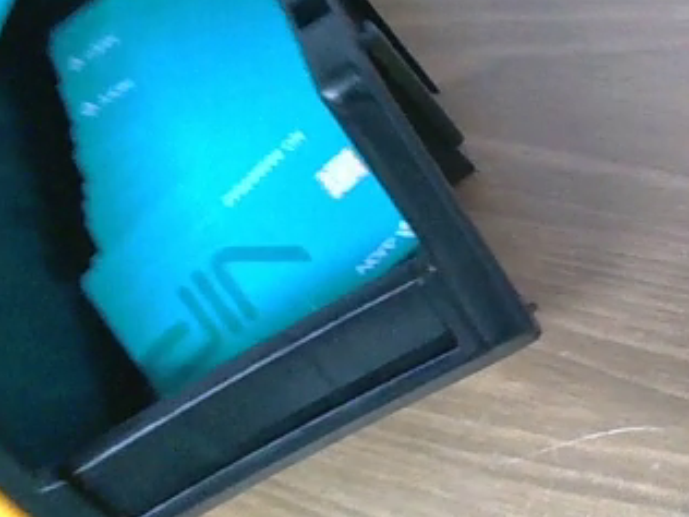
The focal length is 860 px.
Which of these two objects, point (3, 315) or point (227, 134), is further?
point (227, 134)

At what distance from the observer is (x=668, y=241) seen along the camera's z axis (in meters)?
0.190

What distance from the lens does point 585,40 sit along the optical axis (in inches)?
8.41

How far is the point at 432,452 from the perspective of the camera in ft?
0.665

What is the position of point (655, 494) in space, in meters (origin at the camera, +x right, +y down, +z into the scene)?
(0.067, 0.051, 0.176)

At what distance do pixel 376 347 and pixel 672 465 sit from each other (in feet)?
0.227

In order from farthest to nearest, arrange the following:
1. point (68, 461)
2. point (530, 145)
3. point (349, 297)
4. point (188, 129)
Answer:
point (188, 129), point (530, 145), point (68, 461), point (349, 297)

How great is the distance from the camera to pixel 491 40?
8.93 inches

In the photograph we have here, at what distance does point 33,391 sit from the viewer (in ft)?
0.662

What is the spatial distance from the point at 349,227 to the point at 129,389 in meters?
0.075

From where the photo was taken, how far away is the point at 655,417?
0.180m

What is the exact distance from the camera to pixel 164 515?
19.5 centimetres

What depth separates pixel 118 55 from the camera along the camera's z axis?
264 mm

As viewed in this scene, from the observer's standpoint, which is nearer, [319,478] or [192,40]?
[319,478]

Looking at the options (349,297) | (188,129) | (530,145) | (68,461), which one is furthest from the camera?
(188,129)

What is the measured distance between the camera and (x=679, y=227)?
0.621 feet

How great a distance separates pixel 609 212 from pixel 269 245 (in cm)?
8.5

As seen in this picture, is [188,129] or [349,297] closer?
[349,297]

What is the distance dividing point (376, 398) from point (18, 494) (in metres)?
0.079

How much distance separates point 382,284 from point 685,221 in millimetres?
75

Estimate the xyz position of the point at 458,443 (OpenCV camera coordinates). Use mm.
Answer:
(27, 44, 200)

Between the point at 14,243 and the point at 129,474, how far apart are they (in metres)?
0.076

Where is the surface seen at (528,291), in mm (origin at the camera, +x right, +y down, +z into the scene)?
(44, 8, 202)
